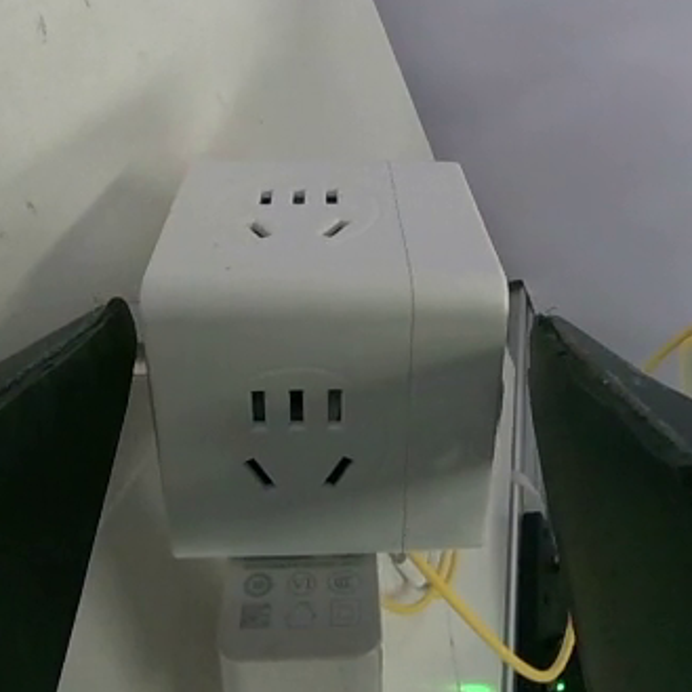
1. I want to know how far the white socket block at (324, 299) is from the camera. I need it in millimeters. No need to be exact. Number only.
124
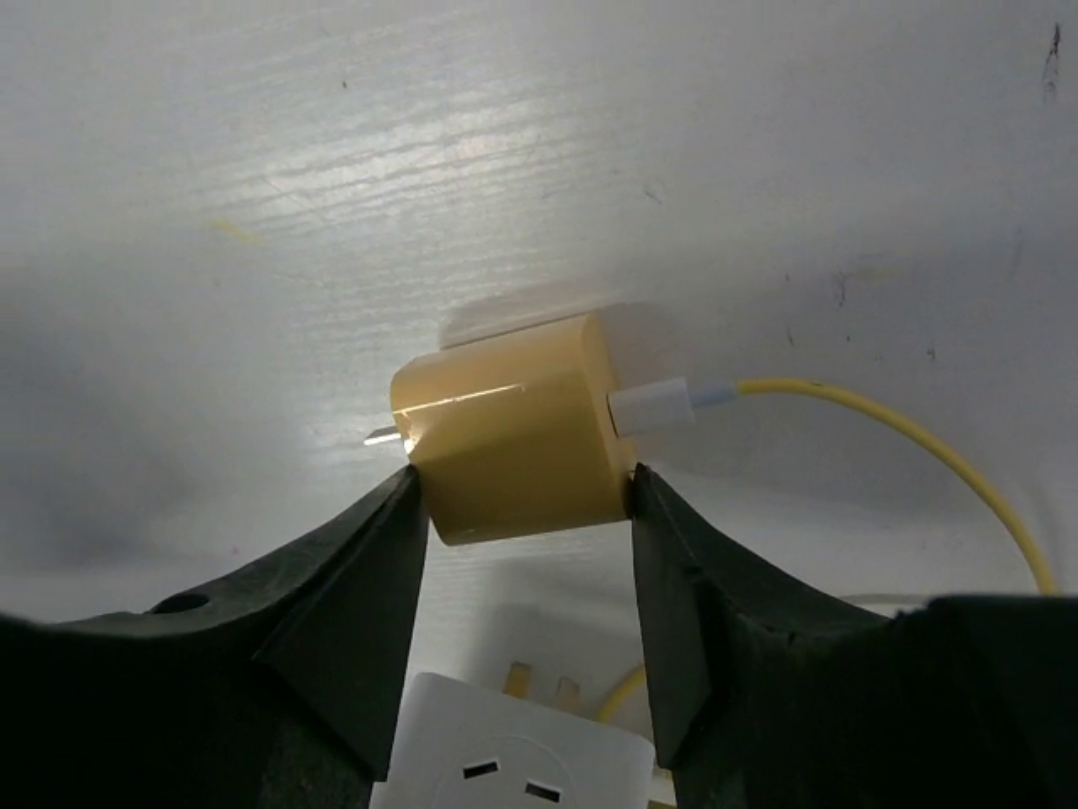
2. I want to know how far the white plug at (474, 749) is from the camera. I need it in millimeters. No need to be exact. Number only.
144
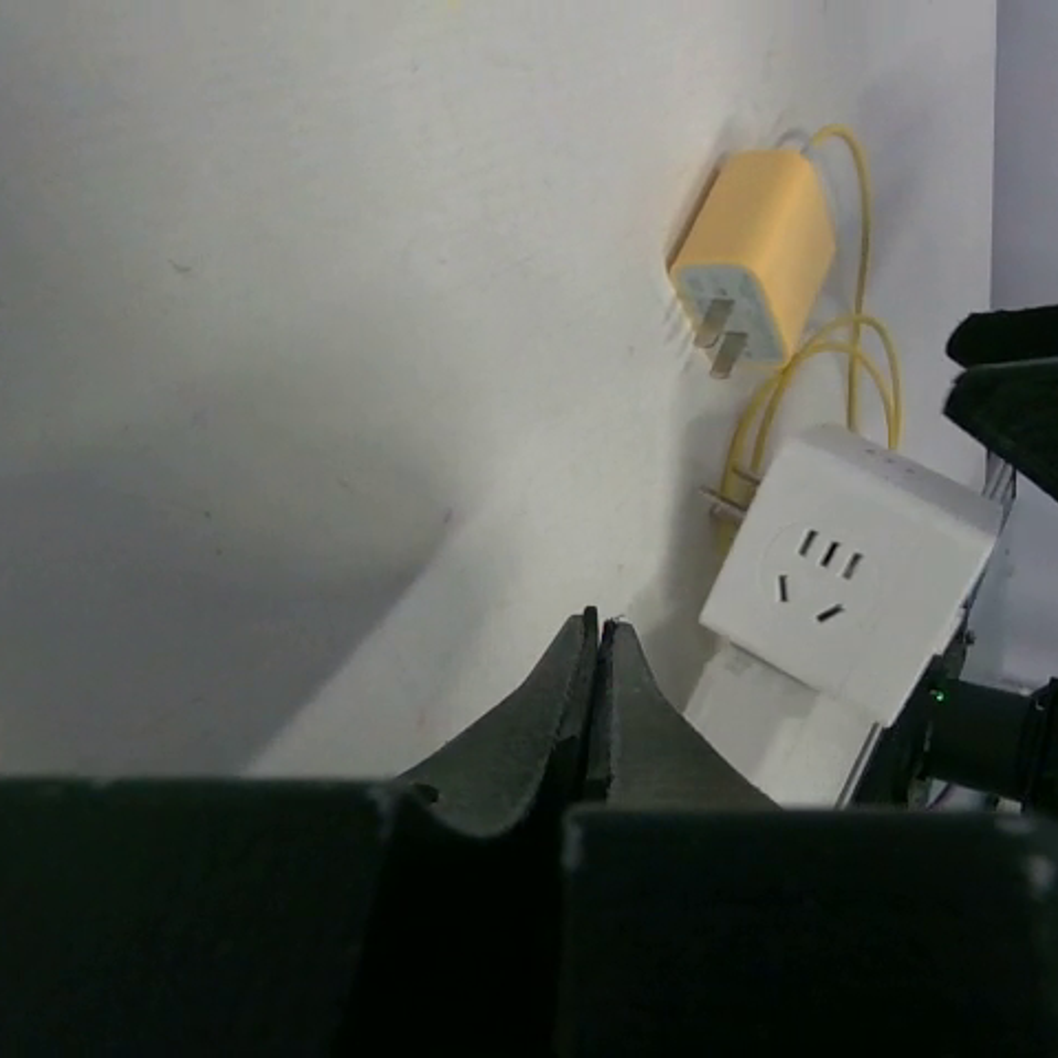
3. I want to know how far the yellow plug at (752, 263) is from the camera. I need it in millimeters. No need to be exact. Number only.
217
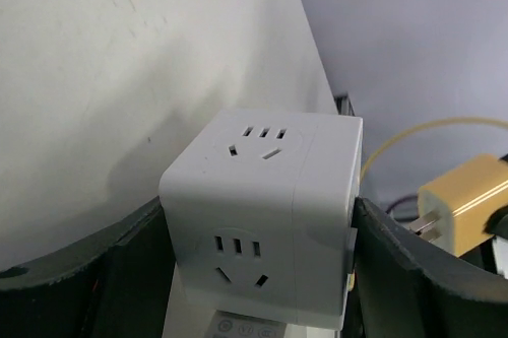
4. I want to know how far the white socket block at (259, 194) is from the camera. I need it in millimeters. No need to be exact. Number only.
112
